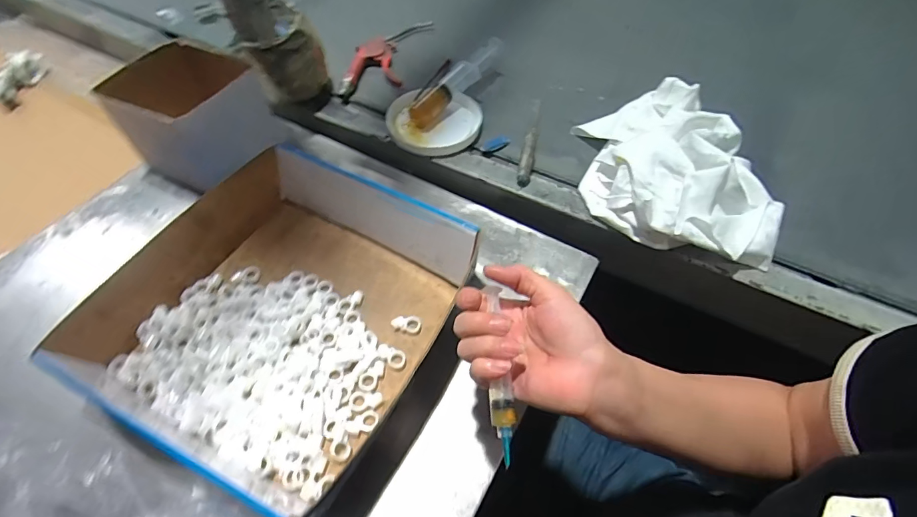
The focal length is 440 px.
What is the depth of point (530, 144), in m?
0.573
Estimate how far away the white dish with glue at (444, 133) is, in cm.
59.8
